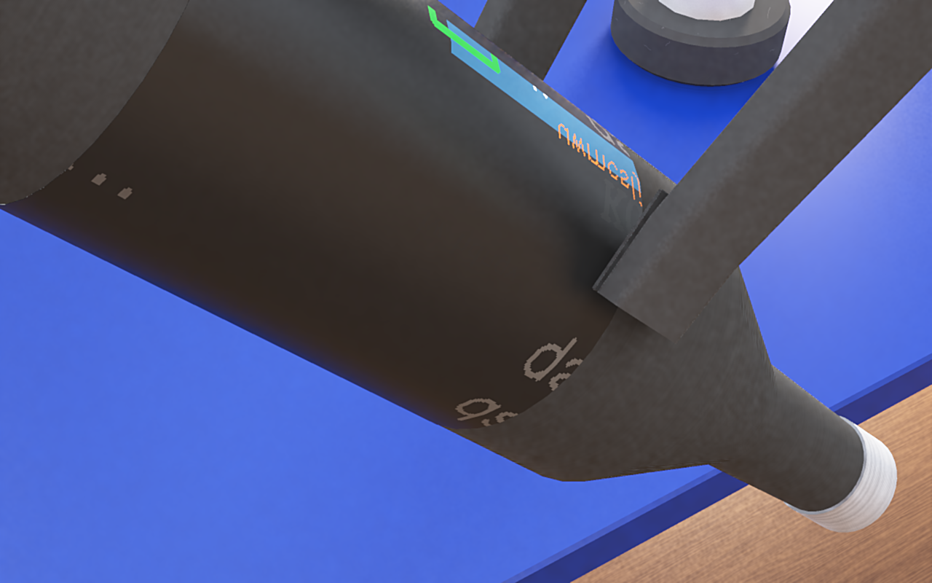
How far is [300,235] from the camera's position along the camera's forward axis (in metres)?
0.236

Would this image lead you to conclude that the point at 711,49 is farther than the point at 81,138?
Yes

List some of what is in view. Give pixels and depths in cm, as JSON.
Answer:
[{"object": "bottle", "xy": [403, 231], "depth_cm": 24.4}]

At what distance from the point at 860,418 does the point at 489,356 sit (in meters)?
0.450

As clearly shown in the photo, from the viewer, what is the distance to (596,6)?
2.924 ft

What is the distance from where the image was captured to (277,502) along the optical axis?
59.2cm

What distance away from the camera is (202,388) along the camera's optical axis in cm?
63.7

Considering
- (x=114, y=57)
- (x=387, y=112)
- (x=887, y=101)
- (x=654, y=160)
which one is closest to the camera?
(x=114, y=57)

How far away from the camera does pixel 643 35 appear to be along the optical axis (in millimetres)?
823

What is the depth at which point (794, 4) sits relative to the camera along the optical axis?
90.5 centimetres

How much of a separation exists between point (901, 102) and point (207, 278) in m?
0.675

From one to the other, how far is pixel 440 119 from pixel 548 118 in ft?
0.107

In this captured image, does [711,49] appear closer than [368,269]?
No

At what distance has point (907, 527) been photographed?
1360mm

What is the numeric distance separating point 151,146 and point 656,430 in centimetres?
13.3

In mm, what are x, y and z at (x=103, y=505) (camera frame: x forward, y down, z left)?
(587, 92, 156)

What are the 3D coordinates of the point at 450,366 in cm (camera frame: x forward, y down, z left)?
(26.8, 1.5, 0.3)

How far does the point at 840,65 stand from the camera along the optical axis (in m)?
0.251
